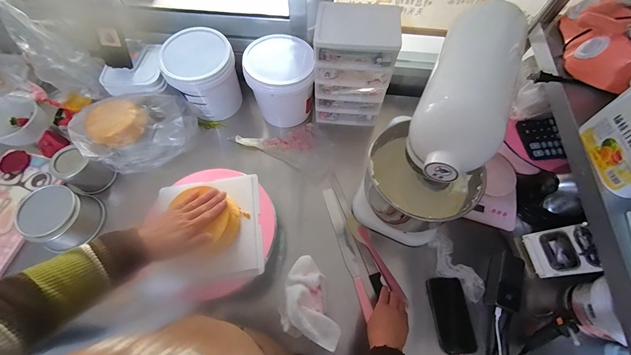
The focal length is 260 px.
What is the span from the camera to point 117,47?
29.27 inches

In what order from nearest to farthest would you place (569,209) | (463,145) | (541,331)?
(463,145), (541,331), (569,209)

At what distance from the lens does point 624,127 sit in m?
0.400

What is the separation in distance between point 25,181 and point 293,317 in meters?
0.859

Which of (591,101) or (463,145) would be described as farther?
(591,101)

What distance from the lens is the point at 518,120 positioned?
27.04 inches

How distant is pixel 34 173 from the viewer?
2.535 feet

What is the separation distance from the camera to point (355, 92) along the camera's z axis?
0.733 meters

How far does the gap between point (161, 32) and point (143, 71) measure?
13.5 cm

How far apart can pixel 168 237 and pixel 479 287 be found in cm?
68.1

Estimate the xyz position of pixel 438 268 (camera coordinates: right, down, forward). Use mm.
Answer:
(305, 224, 654)

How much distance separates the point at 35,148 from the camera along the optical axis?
828 millimetres

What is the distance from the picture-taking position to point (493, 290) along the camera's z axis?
60.5 centimetres

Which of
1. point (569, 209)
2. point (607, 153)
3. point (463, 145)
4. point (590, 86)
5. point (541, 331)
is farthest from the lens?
point (569, 209)

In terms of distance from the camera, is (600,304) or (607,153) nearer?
(607,153)

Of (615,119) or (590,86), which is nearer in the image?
(615,119)

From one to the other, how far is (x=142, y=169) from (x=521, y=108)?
1041 millimetres

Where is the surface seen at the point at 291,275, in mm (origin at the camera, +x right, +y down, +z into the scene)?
(-59, 235, 637)

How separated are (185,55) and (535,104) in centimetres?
92.3

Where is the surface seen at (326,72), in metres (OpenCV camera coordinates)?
(0.027, -0.266, 0.668)

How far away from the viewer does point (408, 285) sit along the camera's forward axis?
1125 mm

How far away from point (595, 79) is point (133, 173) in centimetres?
110.5

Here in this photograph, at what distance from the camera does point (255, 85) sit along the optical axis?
2.335 ft
